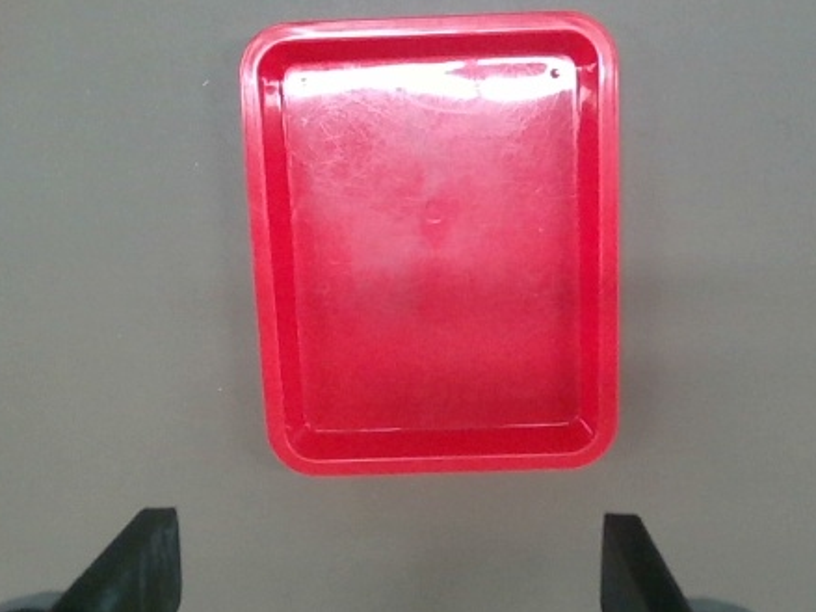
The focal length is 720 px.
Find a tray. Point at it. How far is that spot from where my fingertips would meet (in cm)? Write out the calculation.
Where the fingertips would meet: at (398, 529), depth: about 16.4 cm
Tray: at (434, 157), depth: about 53.7 cm
Ahead = object depth - fingertip depth = 53.7 - 16.4 = 37.3 cm
Right of the fingertips: about 0.2 cm
Down from the fingertips: about -14.2 cm
Distance = sqrt(ahead^2 + right^2 + down^2) = sqrt(37.3^2 + 0.2^2 + (-14.2)^2) = 39.9 cm
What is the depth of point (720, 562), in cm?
58.6
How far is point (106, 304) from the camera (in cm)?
56.0
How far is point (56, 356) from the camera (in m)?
0.567
